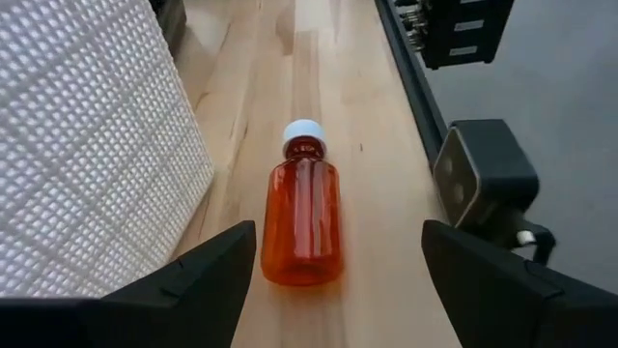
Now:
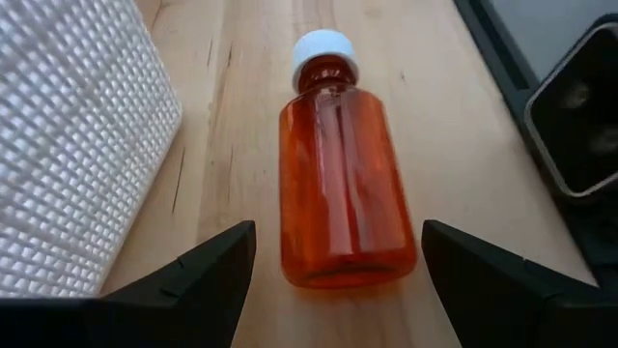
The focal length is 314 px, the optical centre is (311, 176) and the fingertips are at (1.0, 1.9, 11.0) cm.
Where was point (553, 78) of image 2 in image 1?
[440, 155]
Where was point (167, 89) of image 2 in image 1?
[206, 158]
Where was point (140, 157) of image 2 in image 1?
[186, 201]
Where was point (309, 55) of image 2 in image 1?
[293, 136]
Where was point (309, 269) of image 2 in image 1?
[279, 266]
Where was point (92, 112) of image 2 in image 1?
[165, 175]
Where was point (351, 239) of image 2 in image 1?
[309, 249]
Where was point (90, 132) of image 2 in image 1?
[162, 187]
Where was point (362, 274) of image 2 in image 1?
[312, 274]
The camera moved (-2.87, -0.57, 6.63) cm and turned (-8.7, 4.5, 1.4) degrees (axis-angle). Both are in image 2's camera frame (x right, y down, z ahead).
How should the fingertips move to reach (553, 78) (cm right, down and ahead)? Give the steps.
In image 1: (440, 155)
Lens distortion: small
With the camera's turn undone = (440, 155) rotated by (8.7, -4.5, -1.4) degrees = (413, 105)
Disparity in x = 413 - 553 = -140 px
Pixels from centre = 413 - 311 = 102 px
Depth = (focal length * move right - pixels from centre * move ahead) / disparity = (314 * (-2.87) - 102 * 6.63) / (-140) = (-901.18 - 676.26) / (-140) = -1577.44 / (-140) = 11.3 cm
Right of the camera = (x - centre x) * depth / focal length = (553 - 311) * 11.3 / 314 = 8.7 cm
Down from the camera = (y - centre y) * depth / focal length = (78 - 176) * 11.3 / 314 = -3.5 cm
From the fingertips = (right, down, depth) - fingertips = (8.7, -3.5, 11.3) - (1.0, 1.9, 11.0) = (7.7, -5.4, 0.3) cm
Would the fingertips close on that exact spot? no
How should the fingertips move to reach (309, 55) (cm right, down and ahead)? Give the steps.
In image 1: (293, 136)
Lens distortion: small
With the camera's turn undone = (293, 136) rotated by (8.7, -4.5, -1.4) degrees = (265, 86)
Disparity in x = 265 - 309 = -44 px
Pixels from centre = 265 - 311 = -46 px
Depth = (focal length * move right - pixels from centre * move ahead) / disparity = (314 * (-2.87) - (-46) * 6.63) / (-44) = (-901.18 - (-304.98)) / (-44) = -596.2 / (-44) = 13.6 cm
Right of the camera = (x - centre x) * depth / focal length = (309 - 311) * 13.6 / 314 = -0.1 cm
Down from the camera = (y - centre y) * depth / focal length = (55 - 176) * 13.6 / 314 = -5.2 cm
From the fingertips = (right, down, depth) - fingertips = (-0.1, -5.2, 13.6) - (1.0, 1.9, 11.0) = (-1.1, -7.1, 2.6) cm
Would the fingertips close on that exact spot? no
